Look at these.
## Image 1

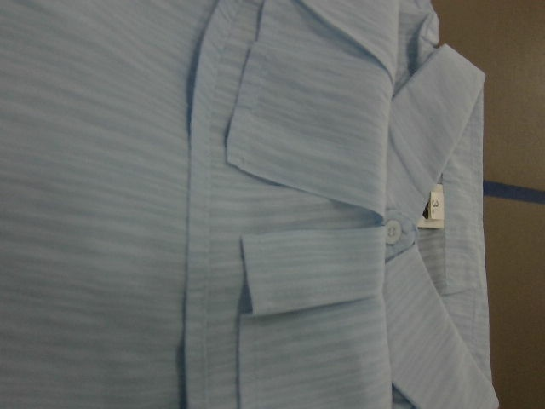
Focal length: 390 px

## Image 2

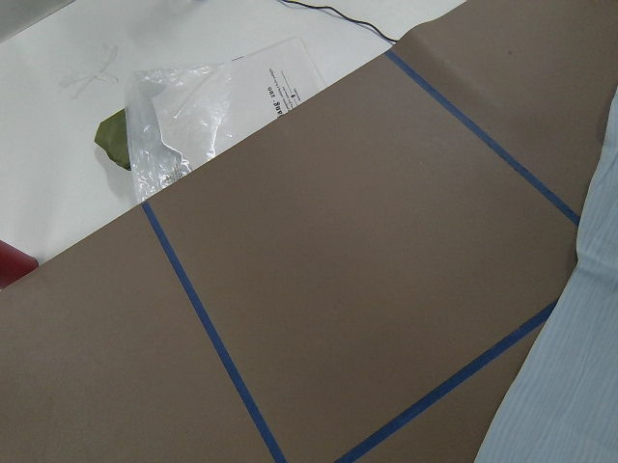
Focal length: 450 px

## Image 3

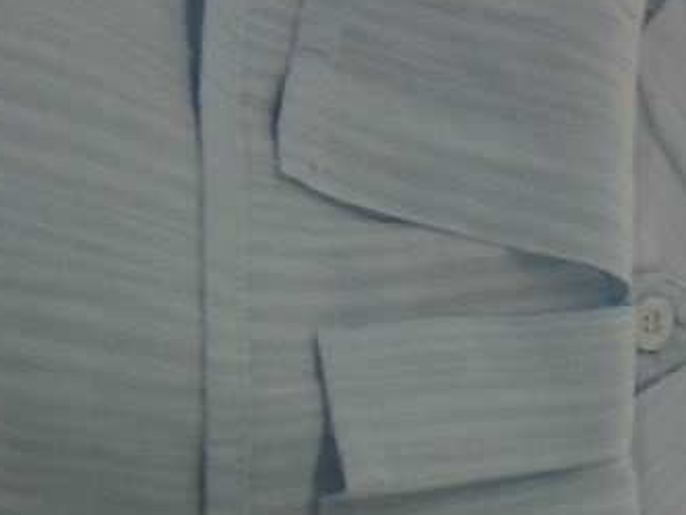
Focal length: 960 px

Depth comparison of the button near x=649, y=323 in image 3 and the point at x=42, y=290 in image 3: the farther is the button near x=649, y=323 in image 3.
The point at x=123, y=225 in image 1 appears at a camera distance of 13.1 centimeters.
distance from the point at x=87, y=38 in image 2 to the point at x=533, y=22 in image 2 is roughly 84.3 centimeters
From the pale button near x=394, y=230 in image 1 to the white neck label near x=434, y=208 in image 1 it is 3.5 centimeters.
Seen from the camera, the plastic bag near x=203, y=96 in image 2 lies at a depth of 79.6 centimeters.
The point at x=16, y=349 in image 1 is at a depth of 11.5 centimeters.
